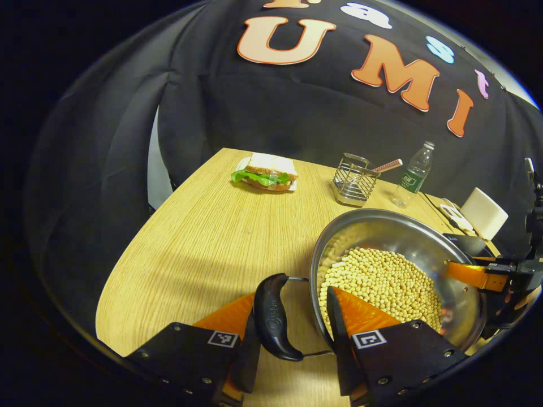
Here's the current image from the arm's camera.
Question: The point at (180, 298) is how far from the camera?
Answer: roughly 15.5 cm

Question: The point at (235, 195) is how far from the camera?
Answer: roughly 34.0 cm

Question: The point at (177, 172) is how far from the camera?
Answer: roughly 65.2 cm

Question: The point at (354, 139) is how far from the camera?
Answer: roughly 59.3 cm

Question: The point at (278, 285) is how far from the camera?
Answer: roughly 11.4 cm

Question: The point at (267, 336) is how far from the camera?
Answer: roughly 7.4 cm

